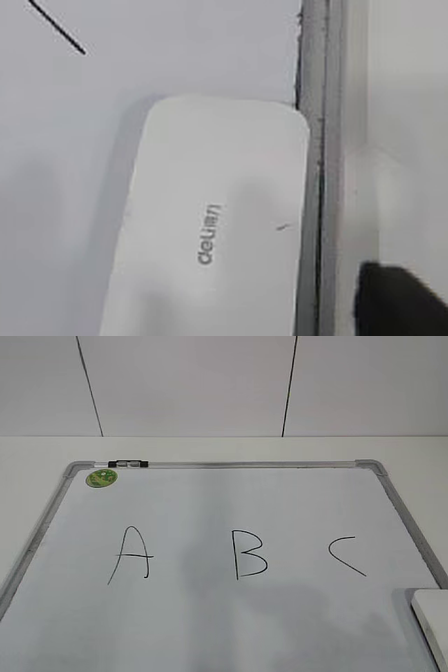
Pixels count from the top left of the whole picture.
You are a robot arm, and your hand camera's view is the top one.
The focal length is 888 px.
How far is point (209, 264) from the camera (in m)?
0.288
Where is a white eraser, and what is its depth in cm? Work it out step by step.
Location: (206, 275)
Opposite edges: (112, 259), (296, 289)
Size in pixels = √((296 − 112)² + (289 − 259)²) = 186 px
Physical size ≈ 6.0 cm
Distance = focal length × physical size ÷ size in pixels = 888 × 6.0 ÷ 186 = 28.6 cm
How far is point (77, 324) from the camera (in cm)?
31.4
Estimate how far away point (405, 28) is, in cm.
38.7
